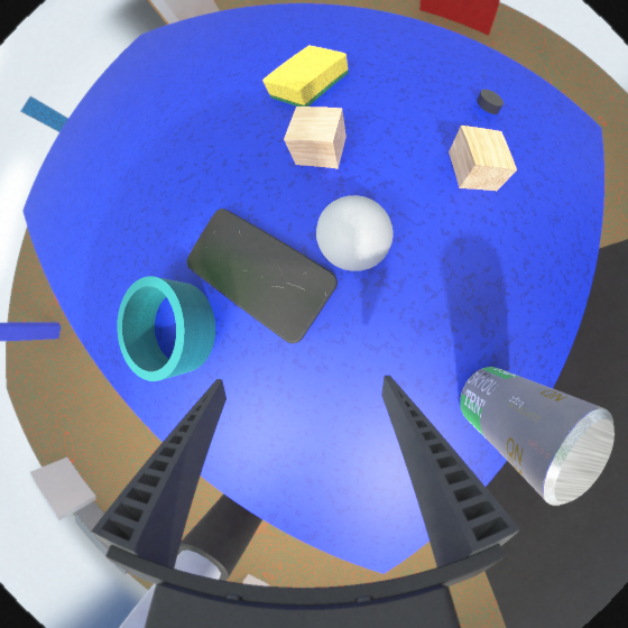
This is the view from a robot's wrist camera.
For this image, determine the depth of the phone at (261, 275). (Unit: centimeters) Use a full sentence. Looking through the camera, the phone at (261, 275) is about 22 cm away.
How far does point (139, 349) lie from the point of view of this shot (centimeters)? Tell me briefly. Point (139, 349) sits 22 cm from the camera.
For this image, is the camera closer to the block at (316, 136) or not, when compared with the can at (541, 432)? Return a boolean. False
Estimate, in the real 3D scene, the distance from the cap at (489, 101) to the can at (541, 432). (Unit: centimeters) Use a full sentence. As the crow flies, the cap at (489, 101) to the can at (541, 432) is 32 cm.
